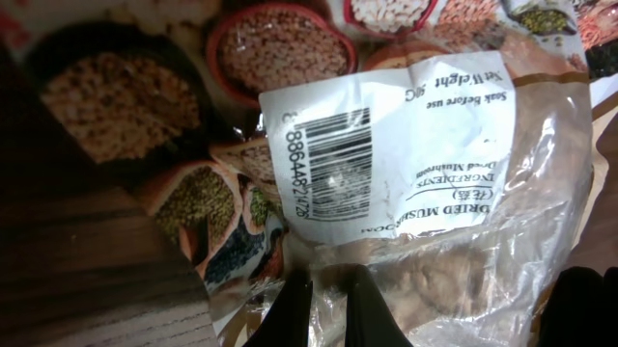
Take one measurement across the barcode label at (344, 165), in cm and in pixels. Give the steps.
True size ≈ 1.5 cm
Opposite edges: (309, 170), (370, 162)
Size in pixels = √((370 - 309)² + (170 - 162)²) = 62 px
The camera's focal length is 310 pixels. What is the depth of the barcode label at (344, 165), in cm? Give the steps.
Distance = focal length · true size / size in pixels = 310 · 1.5 / 62 = 7.5 cm
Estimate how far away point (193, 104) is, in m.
0.063
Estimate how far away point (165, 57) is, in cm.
5.7
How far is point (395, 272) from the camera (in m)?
0.100
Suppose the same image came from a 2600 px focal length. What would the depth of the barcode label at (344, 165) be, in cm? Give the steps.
Distance = focal length · true size / size in pixels = 2600 · 1.5 / 62 = 62.9 cm
